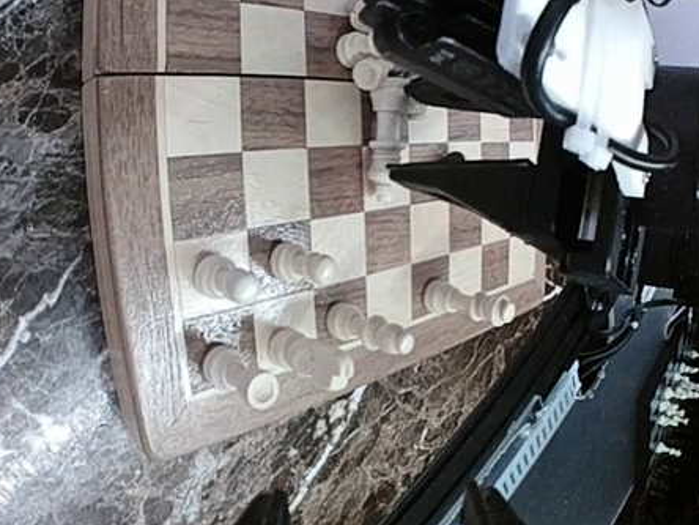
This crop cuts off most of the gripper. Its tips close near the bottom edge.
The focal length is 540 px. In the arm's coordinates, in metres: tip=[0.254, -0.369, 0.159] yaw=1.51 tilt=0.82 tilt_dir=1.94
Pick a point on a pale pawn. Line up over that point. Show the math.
Pale pawn: at (218, 279)
Where the gripper would land: (141, 360)
Offset right in the picture ≈ 0.026 m
Offset up in the picture ≈ 0.028 m
Picture right, in the arm's axes = (cos(yaw), sin(yaw)) = (cos(1.51), sin(1.51)) = (0.061, 0.998)
Picture up, in the arm's axes = (-sin(yaw), cos(yaw)) = (-0.998, 0.061)
Move = offset right · picture right + offset up · picture up = 0.026 · (0.061, 0.998) + 0.028 · (-0.998, 0.061) = (-0.026, 0.028) m
Target = tip + move = (0.254, -0.369) + (-0.026, 0.028) = (0.228, -0.341) m
Length of the move = √((-0.026)² + 0.028²) = 0.038 m
Lined up before the move (within 0.02 m)? 0.038 ≥ 0.02, so no
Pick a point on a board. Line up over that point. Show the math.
Board: at (229, 123)
Where the gripper would land: (141, 360)
Offset right in the picture ≈ 0.039 m
Offset up in the picture ≈ 0.083 m
Picture right, in the arm's axes = (cos(yaw), sin(yaw)) = (cos(1.51), sin(1.51)) = (0.061, 0.998)
Picture up, in the arm's axes = (-sin(yaw), cos(yaw)) = (-0.998, 0.061)
Move = offset right · picture right + offset up · picture up = 0.039 · (0.061, 0.998) + 0.083 · (-0.998, 0.061) = (-0.080, 0.044) m
Target = tip + move = (0.254, -0.369) + (-0.080, 0.044) = (0.174, -0.325) m
Length of the move = √((-0.080)² + 0.044²) = 0.091 m
Lined up before the move (within 0.02 m)? 0.091 ≥ 0.02, so no
